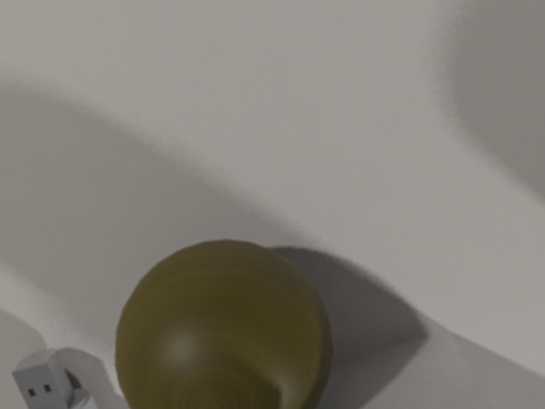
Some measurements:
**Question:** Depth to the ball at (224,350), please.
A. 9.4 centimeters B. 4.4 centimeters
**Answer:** A

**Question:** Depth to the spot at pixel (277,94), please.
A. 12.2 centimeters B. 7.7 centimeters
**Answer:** A

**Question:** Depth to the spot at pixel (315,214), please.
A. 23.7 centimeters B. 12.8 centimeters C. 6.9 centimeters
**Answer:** B

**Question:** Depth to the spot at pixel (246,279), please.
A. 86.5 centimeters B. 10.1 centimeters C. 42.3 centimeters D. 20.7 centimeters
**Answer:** B

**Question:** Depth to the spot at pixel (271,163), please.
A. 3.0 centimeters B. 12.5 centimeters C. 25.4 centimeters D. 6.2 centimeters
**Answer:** B

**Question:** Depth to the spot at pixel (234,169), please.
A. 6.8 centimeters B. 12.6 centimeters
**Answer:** B

